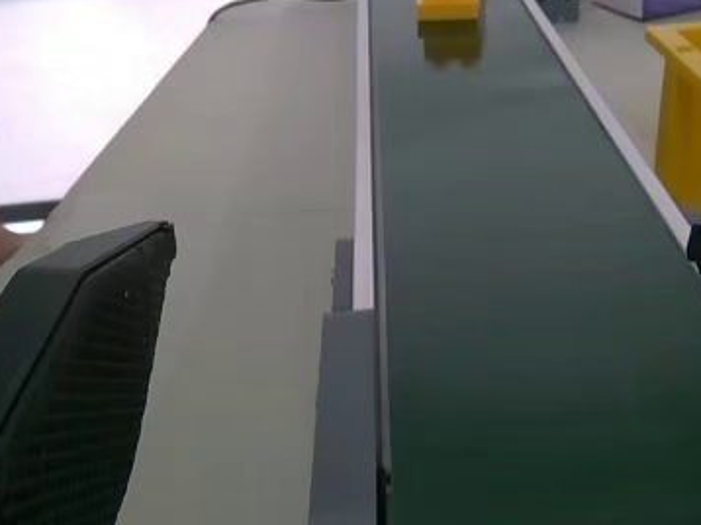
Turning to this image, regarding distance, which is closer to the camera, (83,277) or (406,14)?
(83,277)

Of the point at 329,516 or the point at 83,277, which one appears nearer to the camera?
the point at 83,277

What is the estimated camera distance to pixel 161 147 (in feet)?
1.630

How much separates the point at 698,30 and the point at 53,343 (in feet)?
1.120

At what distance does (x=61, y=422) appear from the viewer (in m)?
0.070

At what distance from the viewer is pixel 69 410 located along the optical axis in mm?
72

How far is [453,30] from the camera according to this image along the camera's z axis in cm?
38.0

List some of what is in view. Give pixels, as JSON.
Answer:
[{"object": "belt", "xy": [519, 300]}]

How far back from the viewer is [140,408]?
0.092m

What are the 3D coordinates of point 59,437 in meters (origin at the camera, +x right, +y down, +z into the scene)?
(-0.025, 0.015, 0.070)

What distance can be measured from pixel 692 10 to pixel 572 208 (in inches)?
17.07

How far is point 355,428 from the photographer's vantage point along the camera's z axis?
15.5cm

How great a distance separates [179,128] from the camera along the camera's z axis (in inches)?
20.30

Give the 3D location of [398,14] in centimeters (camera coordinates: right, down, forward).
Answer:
(2.7, -13.6, 41.3)

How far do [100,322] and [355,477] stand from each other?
7.7 cm

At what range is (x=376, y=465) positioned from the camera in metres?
0.147

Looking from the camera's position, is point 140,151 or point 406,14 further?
point 140,151

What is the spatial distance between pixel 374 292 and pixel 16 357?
0.138 meters
